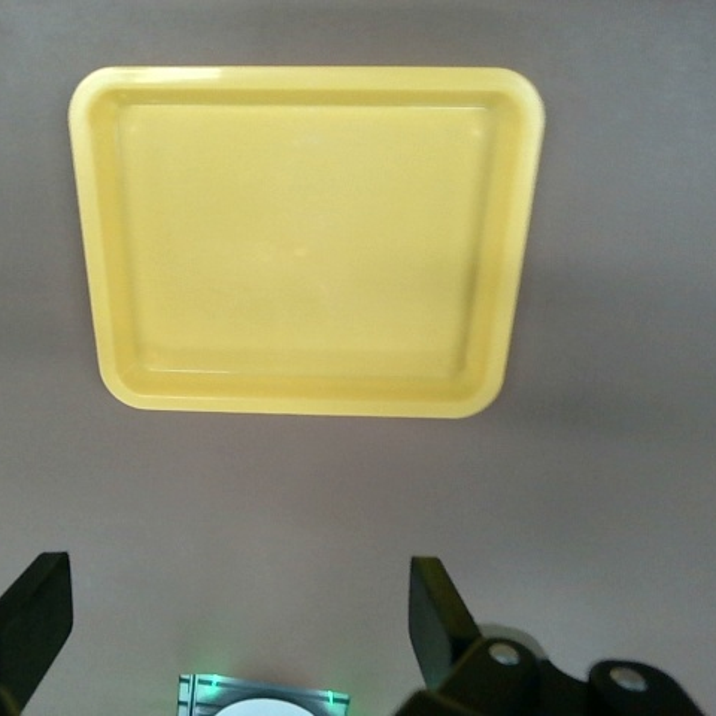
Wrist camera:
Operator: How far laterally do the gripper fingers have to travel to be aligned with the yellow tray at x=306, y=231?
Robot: Right by 30 mm
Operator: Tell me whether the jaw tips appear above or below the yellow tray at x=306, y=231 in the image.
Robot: Below
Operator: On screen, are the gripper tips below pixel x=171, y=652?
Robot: No
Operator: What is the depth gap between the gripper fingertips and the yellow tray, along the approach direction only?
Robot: 313 mm
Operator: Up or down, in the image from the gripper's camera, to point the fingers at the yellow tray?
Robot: Up
